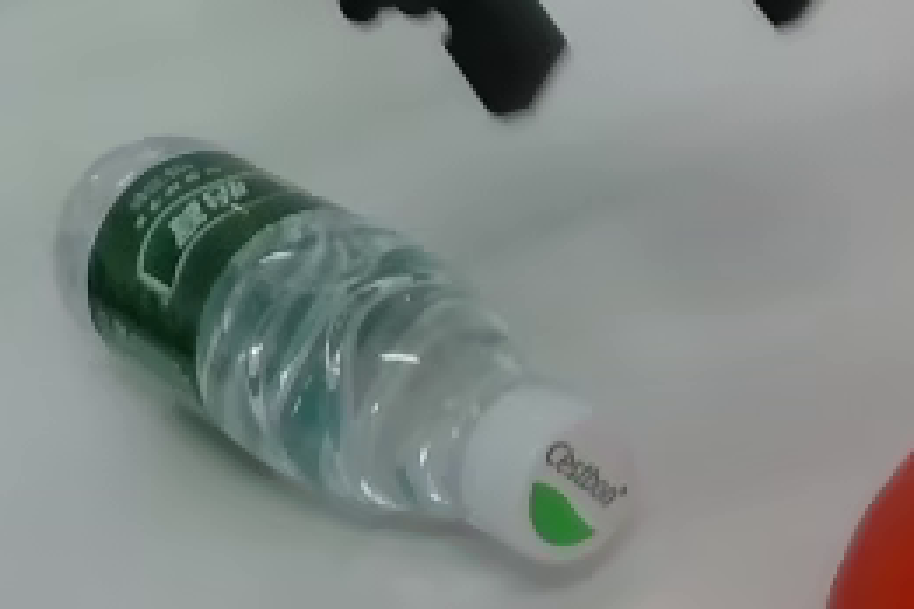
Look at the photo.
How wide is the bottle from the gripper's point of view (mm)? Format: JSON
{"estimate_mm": 61}

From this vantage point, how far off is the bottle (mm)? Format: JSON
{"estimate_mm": 445}

